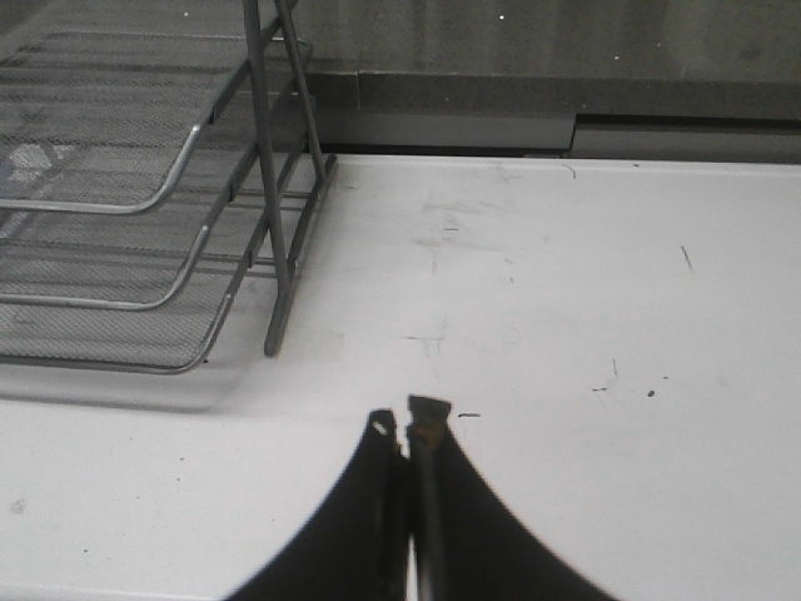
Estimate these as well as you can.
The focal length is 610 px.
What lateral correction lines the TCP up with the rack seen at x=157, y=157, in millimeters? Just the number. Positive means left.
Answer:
140
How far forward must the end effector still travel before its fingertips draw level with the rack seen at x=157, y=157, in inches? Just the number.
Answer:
10.4
